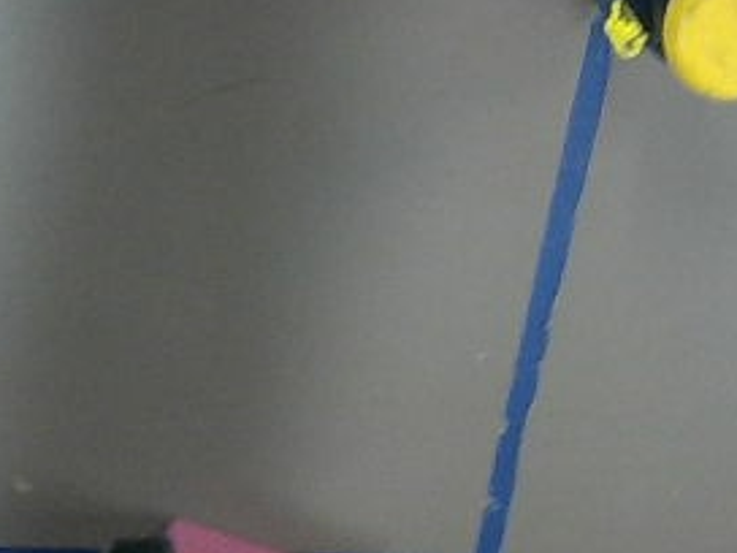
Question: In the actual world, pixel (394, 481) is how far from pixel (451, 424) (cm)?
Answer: 3.0 cm

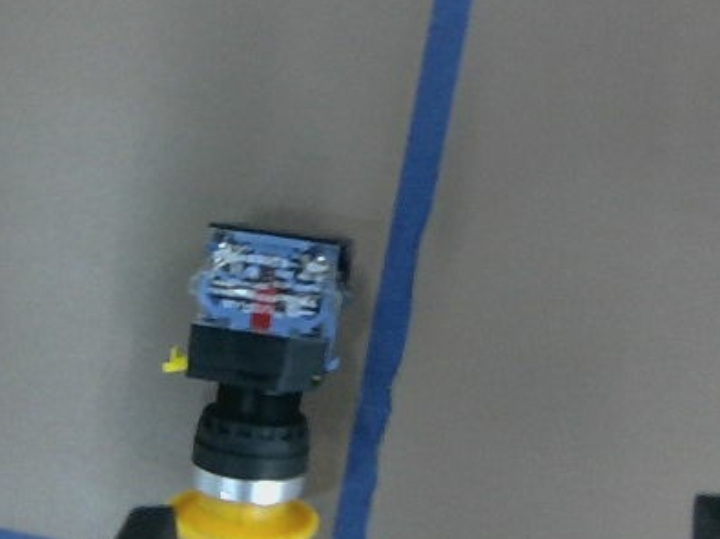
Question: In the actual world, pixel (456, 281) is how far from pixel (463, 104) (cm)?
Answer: 4.8 cm

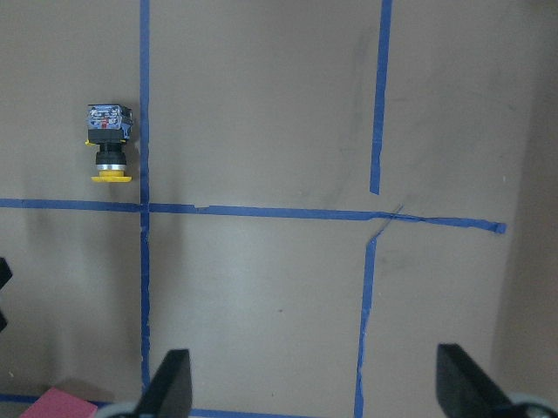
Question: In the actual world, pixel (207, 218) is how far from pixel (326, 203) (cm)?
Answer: 12.7 cm

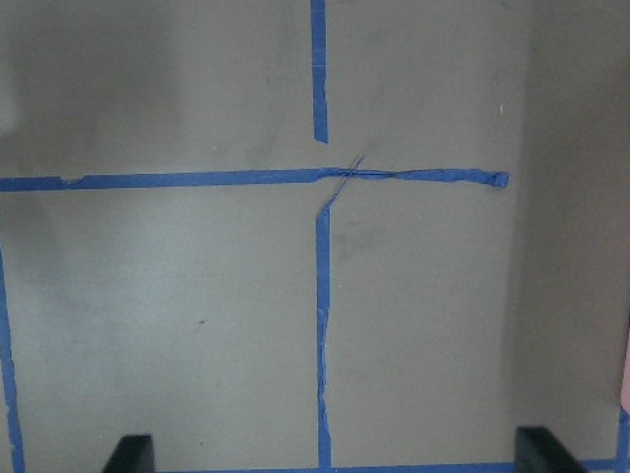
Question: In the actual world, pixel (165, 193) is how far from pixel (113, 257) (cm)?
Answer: 6.2 cm

